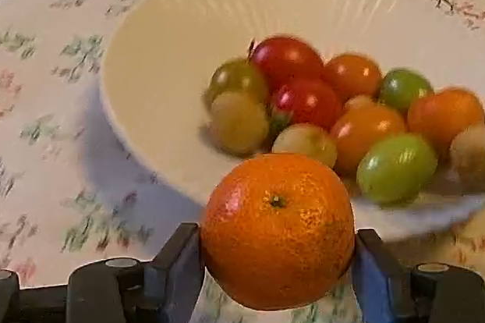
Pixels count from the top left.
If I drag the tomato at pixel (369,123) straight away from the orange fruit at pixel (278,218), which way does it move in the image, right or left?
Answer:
right
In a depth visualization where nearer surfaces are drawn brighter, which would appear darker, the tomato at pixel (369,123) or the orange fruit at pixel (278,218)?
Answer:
the tomato
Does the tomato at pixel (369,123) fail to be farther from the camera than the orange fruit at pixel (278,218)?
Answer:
no
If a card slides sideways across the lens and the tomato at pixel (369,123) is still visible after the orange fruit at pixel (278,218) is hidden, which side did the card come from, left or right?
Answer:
left
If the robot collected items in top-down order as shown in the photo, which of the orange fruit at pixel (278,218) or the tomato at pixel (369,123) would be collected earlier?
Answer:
the tomato
